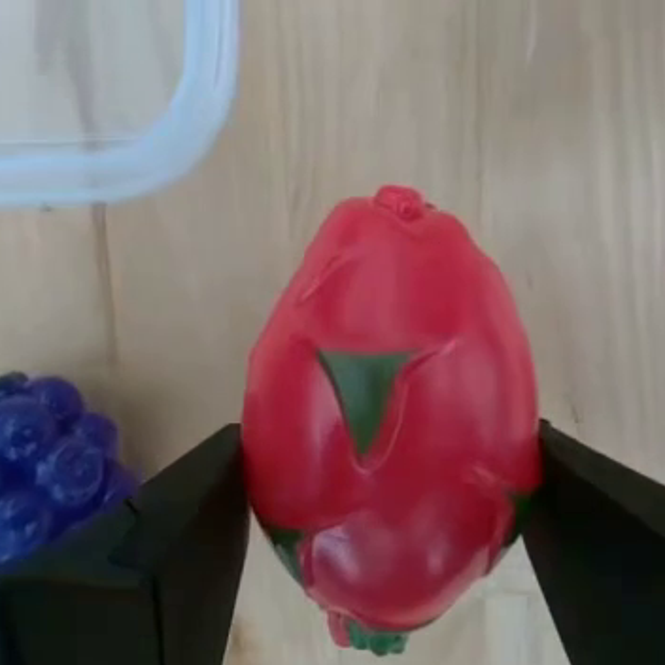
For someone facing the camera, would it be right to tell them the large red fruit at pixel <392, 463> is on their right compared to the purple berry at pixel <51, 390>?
no
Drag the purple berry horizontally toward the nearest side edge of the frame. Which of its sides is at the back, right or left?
right
